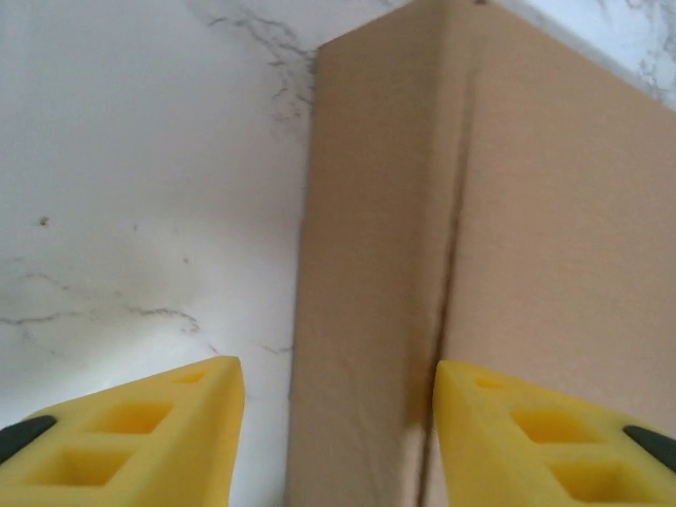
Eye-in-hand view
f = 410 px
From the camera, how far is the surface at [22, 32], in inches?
roughly 3.2 inches

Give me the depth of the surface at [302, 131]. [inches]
roughly 4.8 inches

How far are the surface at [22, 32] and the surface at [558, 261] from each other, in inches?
roughly 5.2 inches

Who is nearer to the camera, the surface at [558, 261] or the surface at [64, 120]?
the surface at [64, 120]

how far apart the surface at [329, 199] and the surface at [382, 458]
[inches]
roughly 2.6 inches

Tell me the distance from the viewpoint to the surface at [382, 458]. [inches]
roughly 3.9 inches

